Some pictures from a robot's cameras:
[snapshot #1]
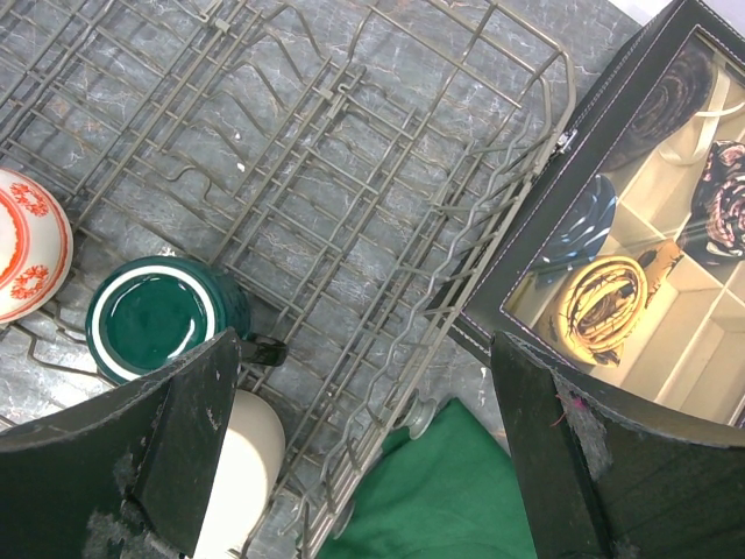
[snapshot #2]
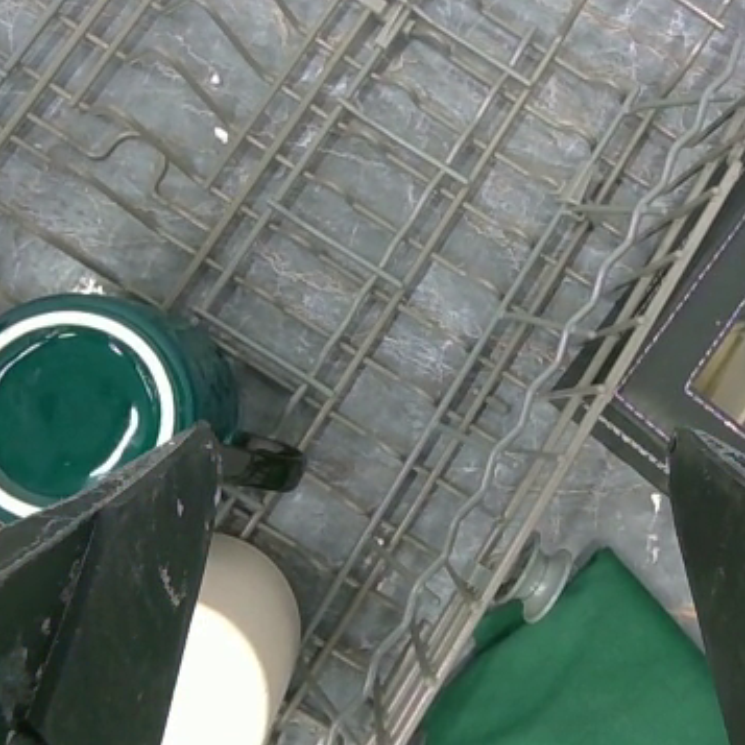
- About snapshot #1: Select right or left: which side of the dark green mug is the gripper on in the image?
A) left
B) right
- B
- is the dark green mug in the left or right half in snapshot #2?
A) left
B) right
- A
